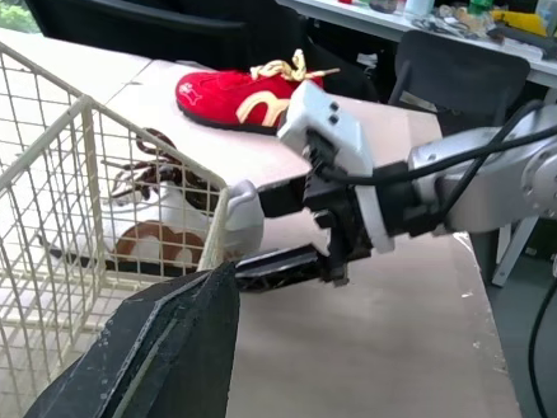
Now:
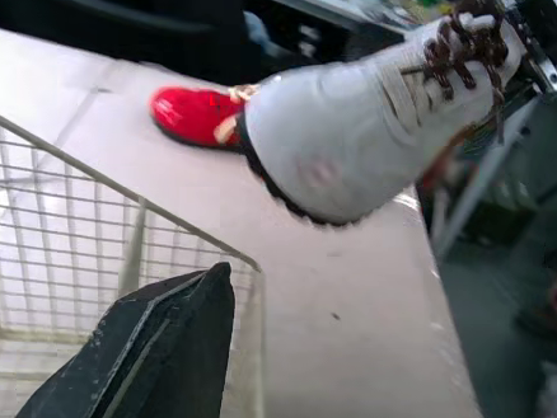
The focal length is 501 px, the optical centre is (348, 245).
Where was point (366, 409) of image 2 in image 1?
[378, 375]
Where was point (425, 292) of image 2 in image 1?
[455, 262]
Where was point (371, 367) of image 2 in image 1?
[388, 334]
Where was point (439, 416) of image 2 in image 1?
[464, 386]
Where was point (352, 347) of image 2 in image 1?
[367, 313]
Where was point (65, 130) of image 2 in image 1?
hidden
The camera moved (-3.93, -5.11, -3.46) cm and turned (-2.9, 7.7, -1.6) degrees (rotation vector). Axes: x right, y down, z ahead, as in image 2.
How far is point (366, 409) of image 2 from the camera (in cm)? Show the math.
Match in image 1: (378, 375)
Lens distortion: small
Corrected for the turn = (378, 375) rotated by (2.9, -7.7, 1.6) degrees = (307, 348)
Disparity in y = 348 - 409 = -61 px
Pixels from centre = 348 - 245 = 103 px
Depth = (focal length * move down - pixels from centre * move ahead) / disparity = (501 * (-5.11) - 103 * (-3.46)) / (-61) = (-2560.11 - (-356.38)) / (-61) = -2203.73 / (-61) = 36.1 cm
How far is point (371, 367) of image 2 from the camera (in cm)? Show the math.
Match in image 1: (388, 334)
Lens distortion: small
Corrected for the turn = (388, 334) rotated by (2.9, -7.7, 1.6) degrees = (318, 308)
Disparity in y = 308 - 367 = -59 px
Pixels from centre = 308 - 245 = 63 px
Depth = (focal length * move down - pixels from centre * move ahead) / disparity = (501 * (-5.11) - 63 * (-3.46)) / (-59) = (-2560.11 - (-217.98)) / (-59) = -2342.13 / (-59) = 39.7 cm
